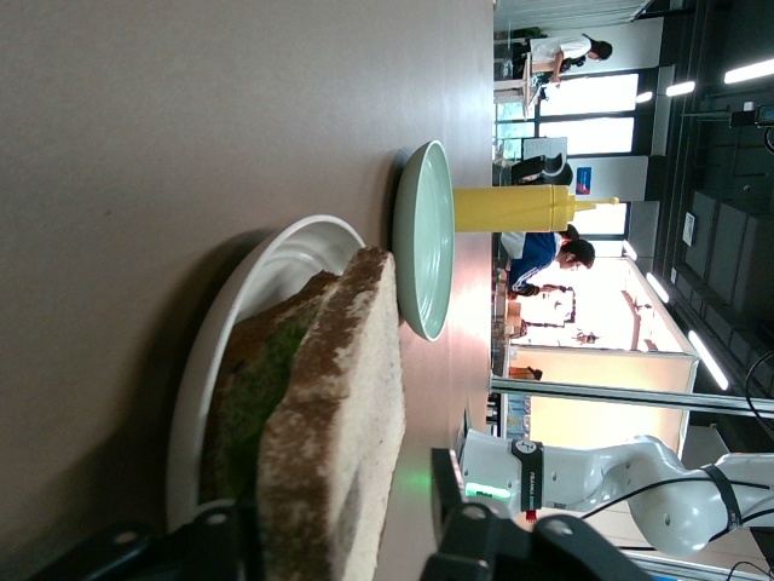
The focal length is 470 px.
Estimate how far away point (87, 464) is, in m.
0.132
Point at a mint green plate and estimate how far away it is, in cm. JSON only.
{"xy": [428, 257], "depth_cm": 53.8}
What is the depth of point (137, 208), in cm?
14.8
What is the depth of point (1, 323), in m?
0.111
